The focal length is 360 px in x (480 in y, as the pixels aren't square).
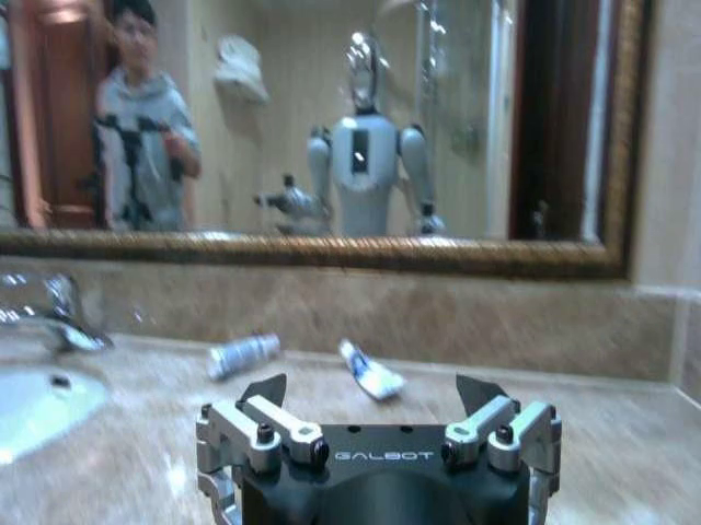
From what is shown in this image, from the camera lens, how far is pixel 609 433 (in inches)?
18.69

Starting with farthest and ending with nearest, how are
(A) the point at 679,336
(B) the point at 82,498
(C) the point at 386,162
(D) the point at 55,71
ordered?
1. (D) the point at 55,71
2. (C) the point at 386,162
3. (A) the point at 679,336
4. (B) the point at 82,498

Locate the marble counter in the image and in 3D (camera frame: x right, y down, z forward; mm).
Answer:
(613, 426), at (362, 164, 489)

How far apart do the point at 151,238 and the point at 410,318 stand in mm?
537

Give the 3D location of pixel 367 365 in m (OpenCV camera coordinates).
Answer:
(0.025, 0.127, 0.622)

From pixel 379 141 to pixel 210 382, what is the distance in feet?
3.233

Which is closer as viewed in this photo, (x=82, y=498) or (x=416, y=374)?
(x=82, y=498)

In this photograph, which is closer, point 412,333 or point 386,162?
point 412,333

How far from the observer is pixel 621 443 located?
456mm

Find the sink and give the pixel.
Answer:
(32, 404)

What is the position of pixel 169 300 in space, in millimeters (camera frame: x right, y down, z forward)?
(-391, 50, 754)

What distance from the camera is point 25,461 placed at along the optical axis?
424 mm

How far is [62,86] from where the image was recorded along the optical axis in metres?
1.805

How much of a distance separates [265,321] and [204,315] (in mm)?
137

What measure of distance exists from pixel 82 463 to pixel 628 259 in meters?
0.819

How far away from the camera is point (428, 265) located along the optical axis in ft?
2.100

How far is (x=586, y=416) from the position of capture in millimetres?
510

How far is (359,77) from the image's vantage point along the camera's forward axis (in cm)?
134.4

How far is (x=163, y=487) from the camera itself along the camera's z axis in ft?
1.262
